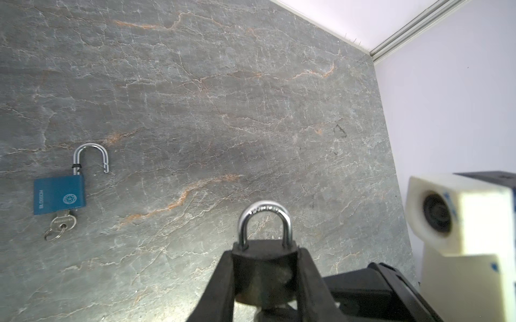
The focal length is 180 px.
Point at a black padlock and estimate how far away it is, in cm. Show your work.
Position in the image: (266, 258)
Edges: (231, 253), (297, 255)
Size in the image = sqrt((297 - 231)^2 + (255 - 253)^2) = 66 px
True size ≈ 3.1 cm
Depth = focal length * true size / size in the image = 180 * 3.1 / 66 = 8.5 cm
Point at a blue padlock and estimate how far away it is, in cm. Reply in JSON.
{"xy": [60, 191], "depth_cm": 19.5}
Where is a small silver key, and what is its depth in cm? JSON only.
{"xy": [63, 223], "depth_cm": 20.0}
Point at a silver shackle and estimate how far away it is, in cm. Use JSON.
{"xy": [266, 205], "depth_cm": 8.4}
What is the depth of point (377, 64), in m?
0.65
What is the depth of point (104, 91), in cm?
24.3
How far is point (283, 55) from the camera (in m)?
0.42
